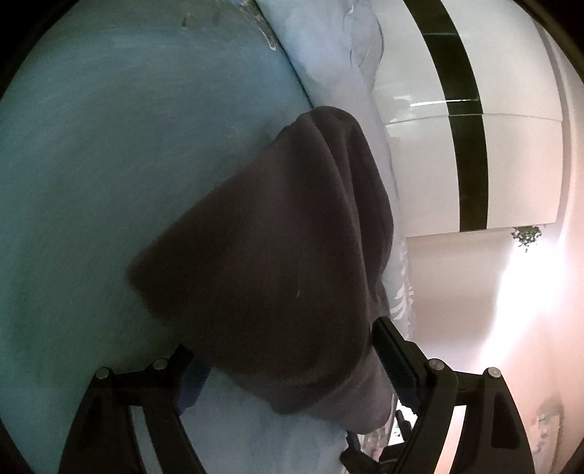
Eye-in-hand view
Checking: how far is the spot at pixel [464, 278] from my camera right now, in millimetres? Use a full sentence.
The distance between the lens and the spot at pixel [464, 278] is 2432 millimetres.
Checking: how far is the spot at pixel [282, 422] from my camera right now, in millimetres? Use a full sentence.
The distance between the lens and the spot at pixel [282, 422] is 157 millimetres.
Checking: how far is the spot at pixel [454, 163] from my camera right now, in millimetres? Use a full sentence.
The distance between the lens and the spot at pixel [454, 163] is 1218 millimetres.
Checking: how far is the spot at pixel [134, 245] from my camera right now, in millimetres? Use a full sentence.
The distance between the lens and the spot at pixel [134, 245] is 81 millimetres.
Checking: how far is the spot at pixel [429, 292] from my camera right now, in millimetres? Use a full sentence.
The distance between the lens and the spot at pixel [429, 292] is 2579 millimetres.
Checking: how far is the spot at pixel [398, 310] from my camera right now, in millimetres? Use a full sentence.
The distance between the lens and the spot at pixel [398, 310] is 516 millimetres.
